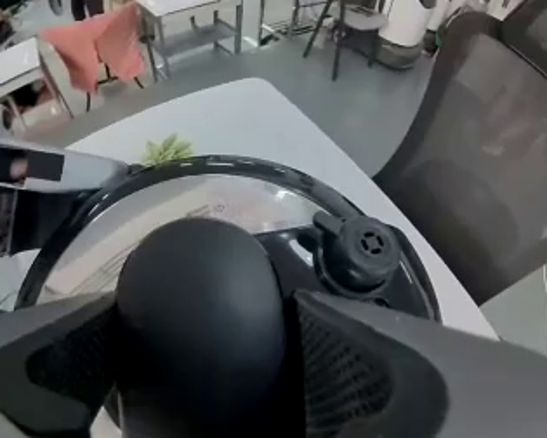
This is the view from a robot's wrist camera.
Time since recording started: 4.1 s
Q1. distance from camera to pixel (356, 138), in feet?
A1. Depth: 5.4 ft.

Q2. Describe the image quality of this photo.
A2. Somewhat soft and grainy

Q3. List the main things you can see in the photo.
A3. Gripper fingers, round lid, white table, mesh chair, stools, orange cloth

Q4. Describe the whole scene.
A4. A gripper is positioned over a shiny round lid with black fittings, on a white table. A dark mesh-backed chair stands to the right. Behind the table is a grey floor with other tables, stools and an orange cloth.

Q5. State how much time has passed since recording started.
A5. 4.1 seconds have passed since recording started.

